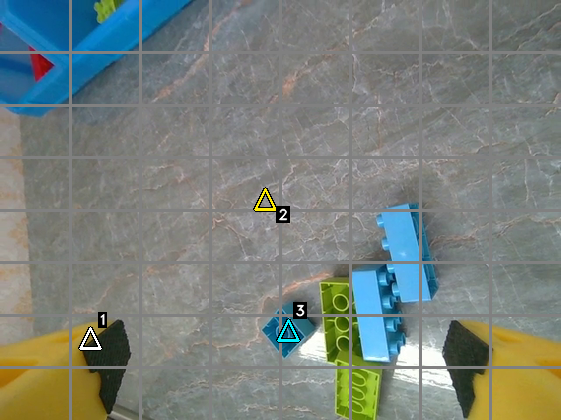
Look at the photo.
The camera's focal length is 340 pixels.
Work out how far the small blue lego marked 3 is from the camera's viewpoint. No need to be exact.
28 cm
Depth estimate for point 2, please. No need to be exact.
32 cm
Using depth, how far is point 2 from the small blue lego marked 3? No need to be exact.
12 cm
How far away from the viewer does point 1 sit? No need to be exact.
8 cm
